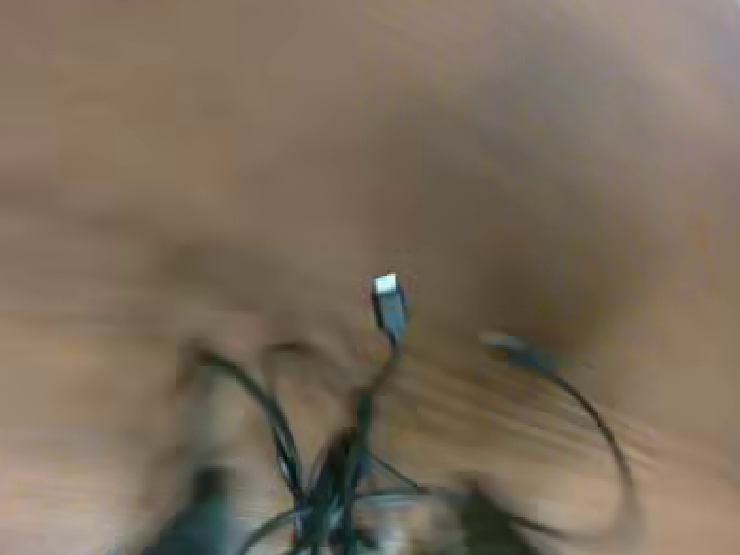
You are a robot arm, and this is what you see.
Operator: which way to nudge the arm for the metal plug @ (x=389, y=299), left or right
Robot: Right.
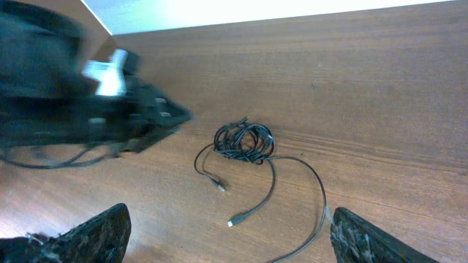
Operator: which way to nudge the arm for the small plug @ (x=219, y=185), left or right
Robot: Left.
